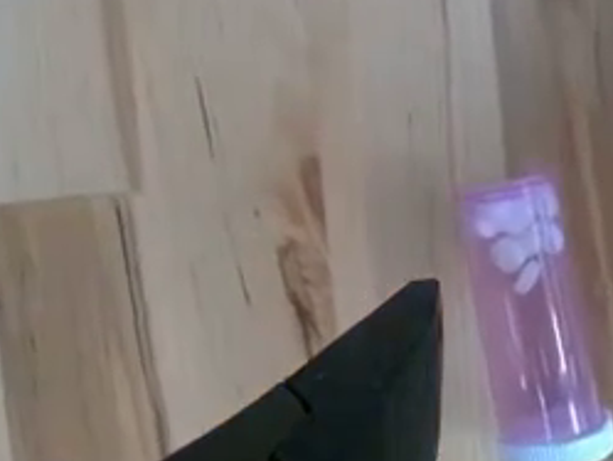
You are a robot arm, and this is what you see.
What's the camera's distance to the spot at pixel (340, 282)? Use metres.
0.195
What's the camera's distance to the spot at pixel (289, 314)? Use metres.
0.200
Estimate the camera's range to the spot at pixel (308, 417). Use metres.
0.070
Tell me if the spot at pixel (417, 114) is beyond 0.32 m from the camera. Return a boolean.
False
How far is the spot at pixel (560, 292) from where the picture was taken? Use metres.
0.180
In terms of depth, which comes first from the camera: the spot at pixel (584, 161) or the spot at pixel (124, 11)?
spot at pixel (584, 161)
Measure the spot at pixel (584, 161) to the spot at pixel (308, 417), straight line. Use metres.
0.126
